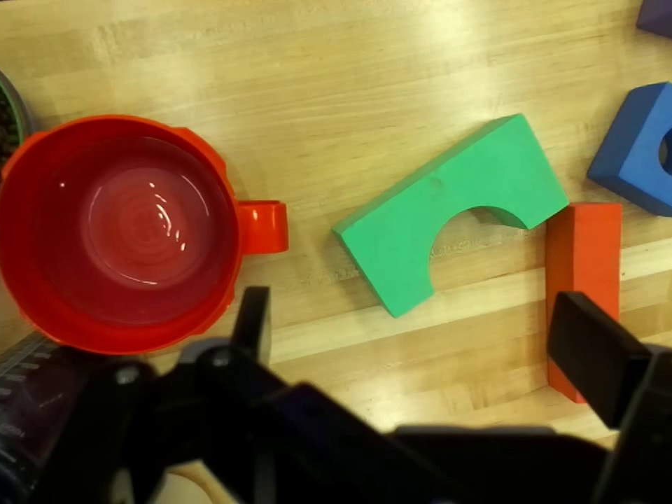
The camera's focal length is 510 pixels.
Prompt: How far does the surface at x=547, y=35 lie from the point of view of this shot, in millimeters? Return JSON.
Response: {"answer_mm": 389}

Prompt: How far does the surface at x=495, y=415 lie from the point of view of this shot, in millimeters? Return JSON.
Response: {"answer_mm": 426}

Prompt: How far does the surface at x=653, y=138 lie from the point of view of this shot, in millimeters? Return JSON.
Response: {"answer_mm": 373}

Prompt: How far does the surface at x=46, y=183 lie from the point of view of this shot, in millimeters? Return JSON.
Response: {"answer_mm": 303}

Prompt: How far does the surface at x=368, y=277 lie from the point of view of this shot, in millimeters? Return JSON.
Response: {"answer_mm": 357}

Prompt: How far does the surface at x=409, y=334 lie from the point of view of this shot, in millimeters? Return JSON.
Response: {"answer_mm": 406}

